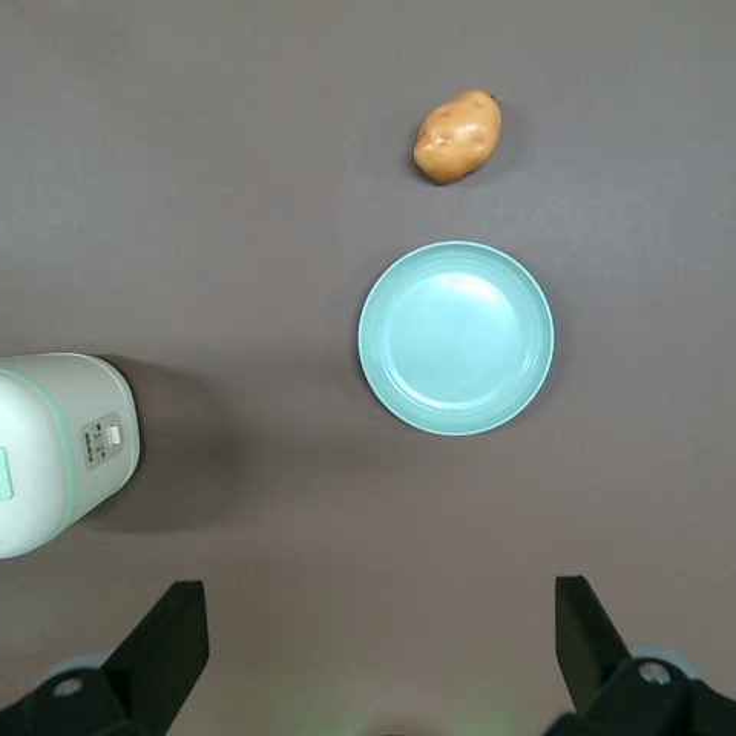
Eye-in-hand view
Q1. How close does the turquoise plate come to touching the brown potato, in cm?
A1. 5.5 cm

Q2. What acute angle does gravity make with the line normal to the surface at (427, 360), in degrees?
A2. 1 deg

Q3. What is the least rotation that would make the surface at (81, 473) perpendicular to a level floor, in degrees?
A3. 3 deg

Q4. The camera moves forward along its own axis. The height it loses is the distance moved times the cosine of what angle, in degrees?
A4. 10 deg

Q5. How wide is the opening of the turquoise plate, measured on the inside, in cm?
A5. 18.4 cm

